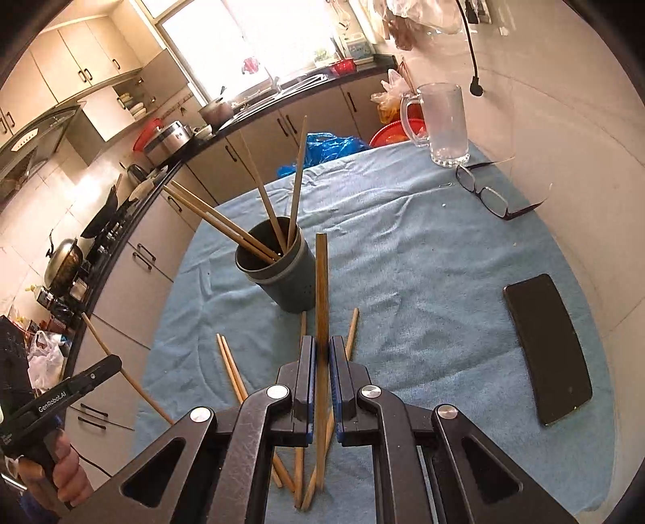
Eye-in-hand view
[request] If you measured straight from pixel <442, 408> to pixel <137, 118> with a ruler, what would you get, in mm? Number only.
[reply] 2211
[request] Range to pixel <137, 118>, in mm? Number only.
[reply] 1203
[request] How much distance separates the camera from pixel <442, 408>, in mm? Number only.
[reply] 65
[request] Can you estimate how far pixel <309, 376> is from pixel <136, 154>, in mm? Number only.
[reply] 2228
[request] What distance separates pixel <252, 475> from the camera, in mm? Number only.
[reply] 45
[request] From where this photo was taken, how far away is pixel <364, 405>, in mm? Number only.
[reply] 75
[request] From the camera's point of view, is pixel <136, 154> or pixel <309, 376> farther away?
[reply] pixel <136, 154>
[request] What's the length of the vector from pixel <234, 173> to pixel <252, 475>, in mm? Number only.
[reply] 1670
